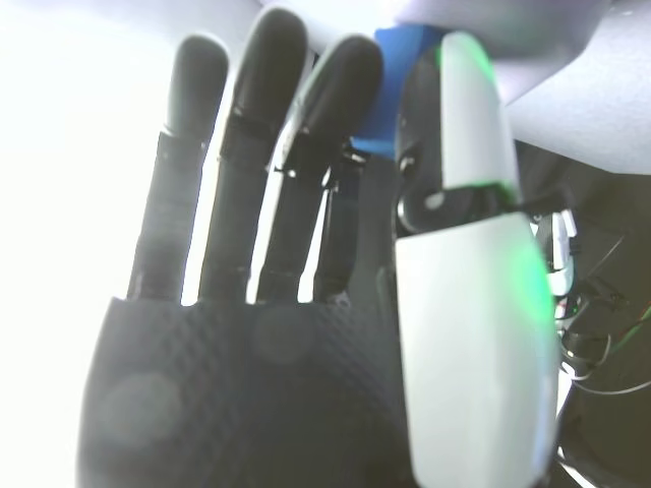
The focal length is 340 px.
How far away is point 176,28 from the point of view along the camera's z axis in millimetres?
340

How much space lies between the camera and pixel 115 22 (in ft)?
1.001
